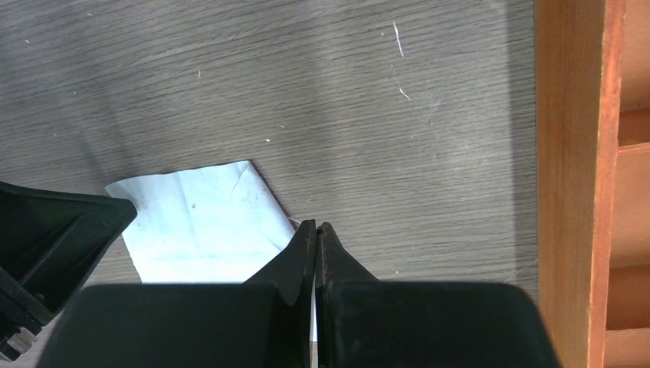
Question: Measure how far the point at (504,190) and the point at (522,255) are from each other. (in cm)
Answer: I get 4.3 cm.

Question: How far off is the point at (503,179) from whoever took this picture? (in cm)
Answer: Depth: 17.6 cm.

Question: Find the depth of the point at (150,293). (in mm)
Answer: Looks like 34 mm.

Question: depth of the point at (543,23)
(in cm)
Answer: I'd say 14.3 cm.

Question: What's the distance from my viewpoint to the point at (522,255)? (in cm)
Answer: Its depth is about 19.0 cm.

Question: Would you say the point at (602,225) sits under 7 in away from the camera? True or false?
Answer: true

